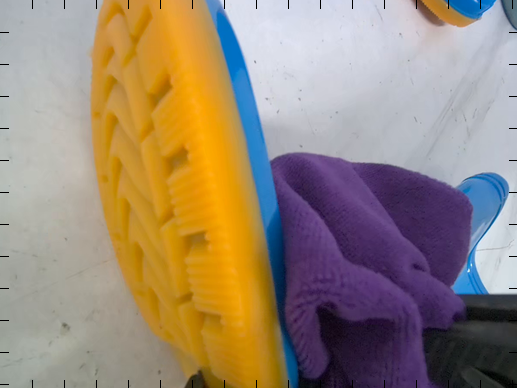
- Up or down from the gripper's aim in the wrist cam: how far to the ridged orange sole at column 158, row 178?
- up by 2.6 inches
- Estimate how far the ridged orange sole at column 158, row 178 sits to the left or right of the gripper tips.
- left by 0.7 inches
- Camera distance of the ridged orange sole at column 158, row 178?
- 2.7 inches
